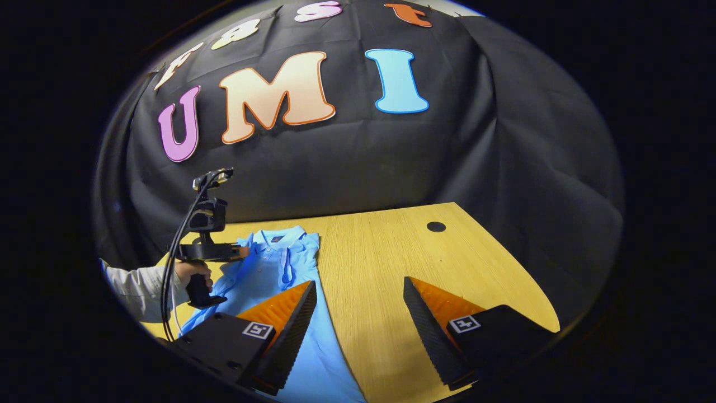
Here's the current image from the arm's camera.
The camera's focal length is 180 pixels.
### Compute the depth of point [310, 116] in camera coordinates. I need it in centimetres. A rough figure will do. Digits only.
43

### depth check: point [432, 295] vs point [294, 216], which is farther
point [294, 216]

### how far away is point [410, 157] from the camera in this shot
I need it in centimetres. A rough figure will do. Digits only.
53

